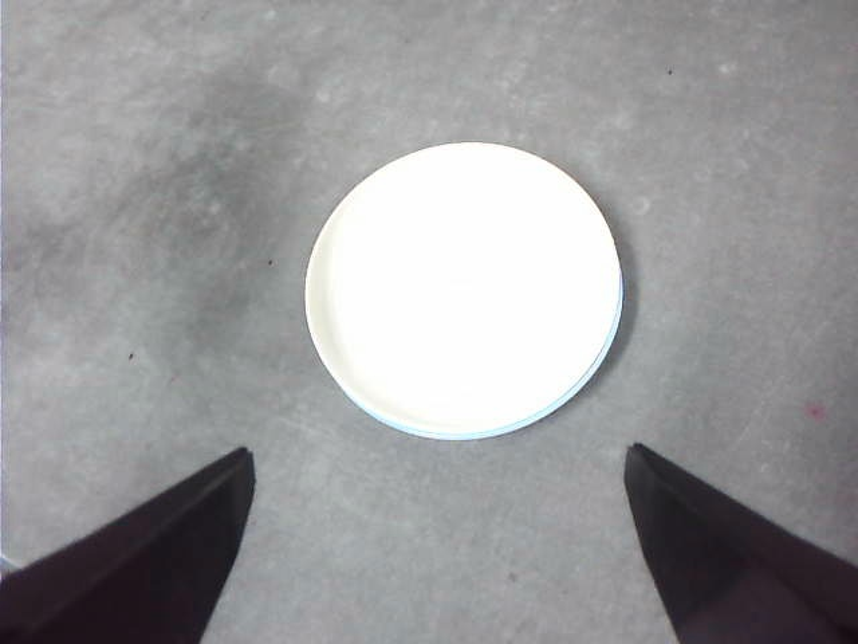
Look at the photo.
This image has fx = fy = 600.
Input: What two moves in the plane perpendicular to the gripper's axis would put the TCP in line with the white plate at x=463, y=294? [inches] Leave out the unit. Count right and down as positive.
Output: [+0.6, +2.4]
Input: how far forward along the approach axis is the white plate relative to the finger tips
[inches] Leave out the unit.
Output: 11.4
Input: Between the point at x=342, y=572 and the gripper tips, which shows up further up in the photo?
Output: the gripper tips
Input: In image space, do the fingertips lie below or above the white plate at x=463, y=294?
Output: below
